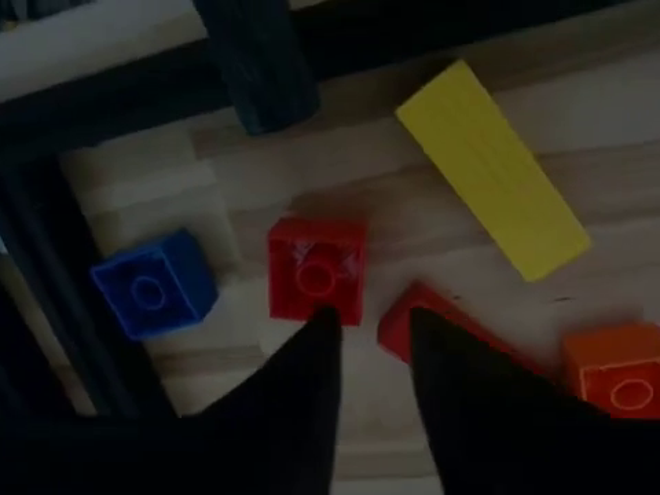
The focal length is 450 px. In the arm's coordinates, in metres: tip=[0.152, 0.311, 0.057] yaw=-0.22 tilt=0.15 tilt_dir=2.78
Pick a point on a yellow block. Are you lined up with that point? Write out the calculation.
Yellow block: at (453, 118)
Spot straight below the gripper: (389, 252)
Error right in the image ~ 0.018 m
Error up in the image ~ 0.048 m
Image right, in the arm's axes = (cos(yaw), sin(yaw)) = (cos(-0.22), sin(-0.22)) = (0.976, -0.218)
Image up, in the arm's axes = (-sin(yaw), cos(yaw)) = (0.218, 0.976)
Move = error right * image right + error up * image up = 0.018 * (0.976, -0.218) + 0.048 * (0.218, 0.976) = (0.028, 0.043) m
Goal = tip + move = (0.152, 0.311) + (0.028, 0.043) = (0.180, 0.354) m
Length of the move = sqrt(0.028**2 + 0.043**2) = 0.051 m
Lined up (within 0.02 m)? 0.051 >= 0.02, so no
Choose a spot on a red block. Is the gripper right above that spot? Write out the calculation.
Red block: at (315, 246)
Spot straight below the gripper: (389, 252)
Error right in the image ~ -0.023 m
Error up in the image ~ 0.007 m
Image right, in the arm's axes = (cos(yaw), sin(yaw)) = (cos(-0.22), sin(-0.22)) = (0.976, -0.218)
Image up, in the arm's axes = (-sin(yaw), cos(yaw)) = (0.218, 0.976)
Move = error right * image right + error up * image up = -0.023 * (0.976, -0.218) + 0.007 * (0.218, 0.976) = (-0.021, 0.012) m
Goal = tip + move = (0.152, 0.311) + (-0.021, 0.012) = (0.131, 0.323) m
Length of the move = sqrt((-0.021)**2 + 0.012**2) = 0.024 m
Lined up (within 0.02 m)? 0.024 >= 0.02, so no
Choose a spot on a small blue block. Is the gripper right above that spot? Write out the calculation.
Small blue block: at (157, 283)
Spot straight below the gripper: (389, 252)
Error right in the image ~ -0.081 m
Error up in the image ~ -0.009 m
Image right, in the arm's axes = (cos(yaw), sin(yaw)) = (cos(-0.22), sin(-0.22)) = (0.976, -0.218)
Image up, in the arm's axes = (-sin(yaw), cos(yaw)) = (0.218, 0.976)
Move = error right * image right + error up * image up = -0.081 * (0.976, -0.218) + (-0.009) * (0.218, 0.976) = (-0.081, 0.009) m
Goal = tip + move = (0.152, 0.311) + (-0.081, 0.009) = (0.071, 0.320) m
Length of the move = sqrt((-0.081)**2 + 0.009**2) = 0.081 m
Lined up (within 0.02 m)? 0.081 >= 0.02, so no
